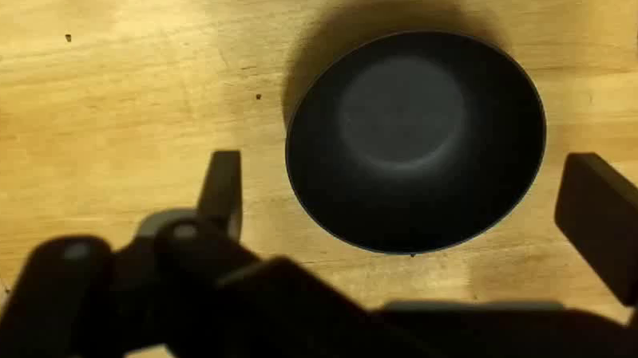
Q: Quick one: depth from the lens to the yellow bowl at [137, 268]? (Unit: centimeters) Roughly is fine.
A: not in view
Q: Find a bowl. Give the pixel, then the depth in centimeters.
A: [415, 135], 45 cm
